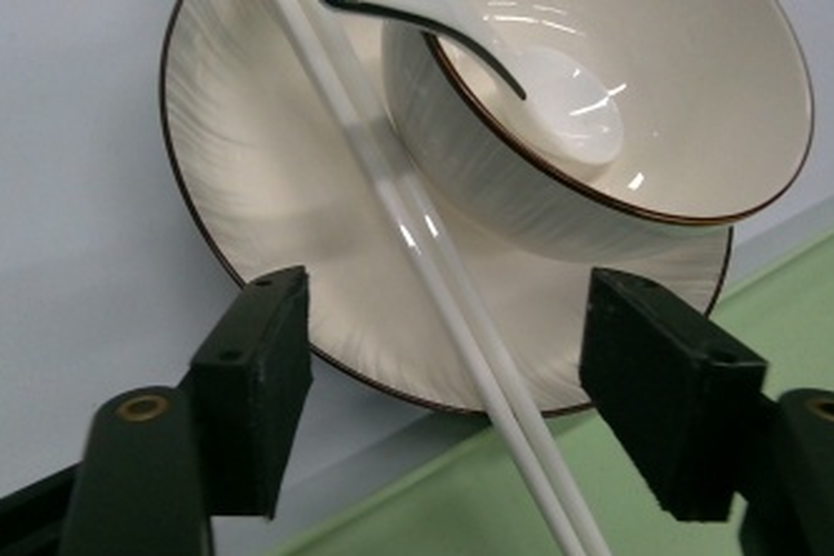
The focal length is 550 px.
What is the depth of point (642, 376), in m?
0.09
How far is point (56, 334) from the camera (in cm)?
14.3
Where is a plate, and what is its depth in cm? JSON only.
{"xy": [274, 181], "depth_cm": 16.4}
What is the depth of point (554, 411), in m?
0.14
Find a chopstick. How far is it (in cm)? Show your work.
Position in the image: (324, 51)
Edges: (439, 307), (475, 288)
Size in the image = sqrt((475 - 439)^2 + (307 - 288)^2) = 41 px
True size: about 1.1 cm
Depth = focal length * true size / size in the image = 550 * 1.1 / 41 = 14.8 cm
